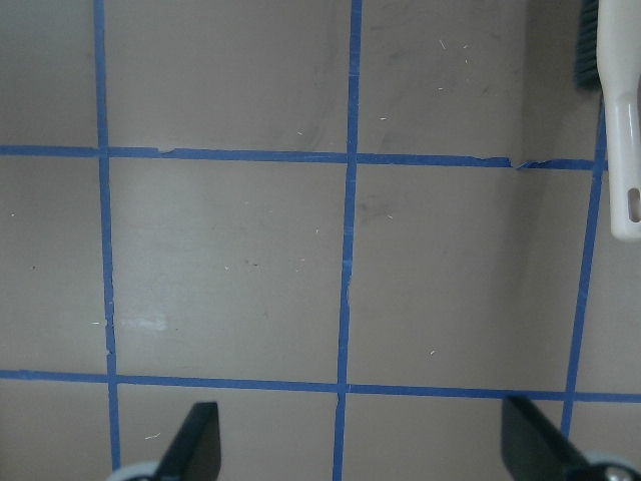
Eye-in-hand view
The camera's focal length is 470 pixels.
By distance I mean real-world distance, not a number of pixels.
<question>How far apart, point to point, are point (497, 378) and point (3, 182)?</question>
<answer>54.2 cm.</answer>
<question>please estimate depth for point (502, 152)</question>
<answer>44.5 cm.</answer>
<question>Tell me if point (361, 224) is nearer to the camera than 80 cm.</question>
<answer>Yep.</answer>
<question>In the actual world, point (207, 386) is how far from point (468, 284)?</question>
<answer>29.2 cm.</answer>
<question>I'd like the distance from the camera to point (200, 141).</question>
<answer>45.2 cm.</answer>
<question>Length of the straight line joining point (200, 141) and point (502, 152)?</question>
<answer>29.1 cm.</answer>
<question>how far away is point (497, 378) from the camera in this shot</question>
<answer>48.3 cm.</answer>
<question>Point (468, 284) — depth?</question>
<answer>46.8 cm.</answer>
